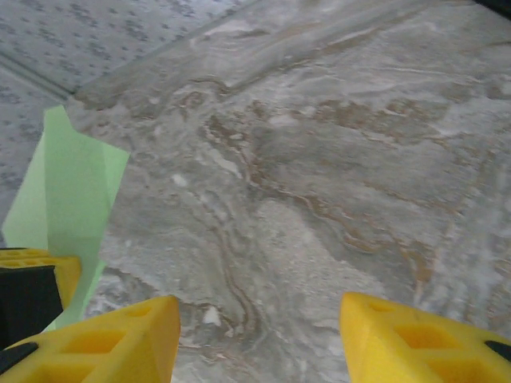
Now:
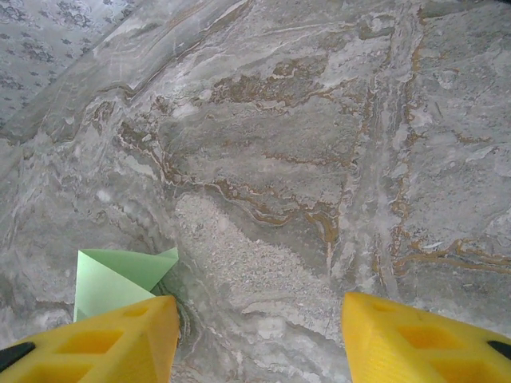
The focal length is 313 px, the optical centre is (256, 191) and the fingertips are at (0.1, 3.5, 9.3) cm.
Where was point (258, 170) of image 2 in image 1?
[354, 195]
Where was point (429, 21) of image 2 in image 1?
out of view
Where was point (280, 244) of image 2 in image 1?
[367, 270]
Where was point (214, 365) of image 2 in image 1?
[274, 367]
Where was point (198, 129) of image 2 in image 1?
[294, 142]
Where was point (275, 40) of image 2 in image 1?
[392, 77]
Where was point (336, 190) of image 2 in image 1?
[436, 234]
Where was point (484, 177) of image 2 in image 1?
out of view
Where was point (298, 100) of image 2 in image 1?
[409, 139]
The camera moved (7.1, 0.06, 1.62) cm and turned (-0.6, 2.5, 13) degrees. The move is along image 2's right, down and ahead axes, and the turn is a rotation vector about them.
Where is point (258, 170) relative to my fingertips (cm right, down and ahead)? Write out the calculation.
Match in image 1: (354, 195)
Lens distortion: small
With the camera's turn undone = (354, 195) rotated by (0.6, -2.5, -13) degrees = (337, 171)
Shift in x = 337 − 258 = 79 px
Pixels from centre = 337 − 256 = 81 px
Depth = (focal length × move right − pixels from centre × move ahead) ÷ shift = (313 × 7.1 − 81 × 1.62) ÷ 79 = (2222.3 − 131.22) ÷ 79 = 2091.08 ÷ 79 = 26.5 cm
Right of the camera = (x − centre x) × depth ÷ focal length = (258 − 256) × 26.5 ÷ 313 = 0.2 cm
Down from the camera = (y − centre y) × depth ÷ focal length = (170 − 191) × 26.5 ÷ 313 = -1.8 cm
Offset = (right, down, depth) − fingertips = (0.2, -1.8, 26.5) − (0.1, 3.5, 9.3) = (0.1, -5.3, 17.2) cm
Between the fingers? no
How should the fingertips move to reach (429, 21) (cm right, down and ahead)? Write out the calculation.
Match in image 1: out of view, so can't triangulate
Depth by eye ≈ 20.6 cm
Right of the camera ≈ 11.6 cm
Down from the camera ≈ -11.4 cm
Offset = (right, down, depth) − fingertips = (11.6, -11.4, 20.6) − (0.1, 3.5, 9.3) = (11.5, -14.9, 11.3) cm
Between the fingers? no
